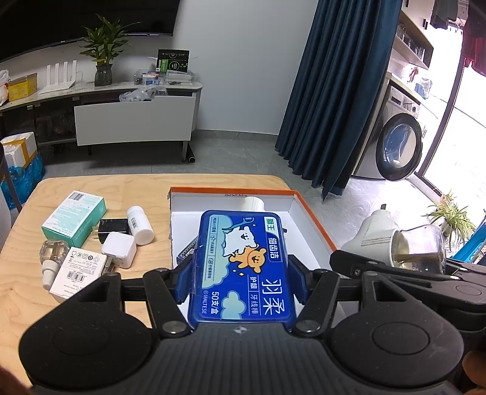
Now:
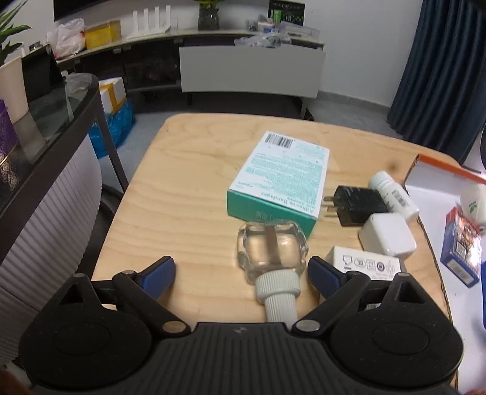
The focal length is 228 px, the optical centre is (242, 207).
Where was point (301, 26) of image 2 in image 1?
[184, 72]
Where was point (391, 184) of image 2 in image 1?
[133, 214]
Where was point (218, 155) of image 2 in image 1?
[54, 207]
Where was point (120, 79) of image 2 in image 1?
[32, 134]
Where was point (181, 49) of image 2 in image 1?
[75, 108]
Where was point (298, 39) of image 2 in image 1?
[174, 87]
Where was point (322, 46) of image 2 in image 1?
[197, 91]
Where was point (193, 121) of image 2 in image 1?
[51, 184]
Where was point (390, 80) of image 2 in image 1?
[277, 110]
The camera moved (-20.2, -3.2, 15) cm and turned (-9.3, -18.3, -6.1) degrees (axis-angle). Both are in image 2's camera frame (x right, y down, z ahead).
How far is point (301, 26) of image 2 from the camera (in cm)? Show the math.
Same point in image 1: (184, 72)
Lens distortion: too large to triangulate
Depth ≈ 88.4 cm
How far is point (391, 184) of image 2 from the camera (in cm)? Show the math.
Same point in image 1: (133, 214)
Lens distortion: too large to triangulate
Depth ≈ 19.4 cm
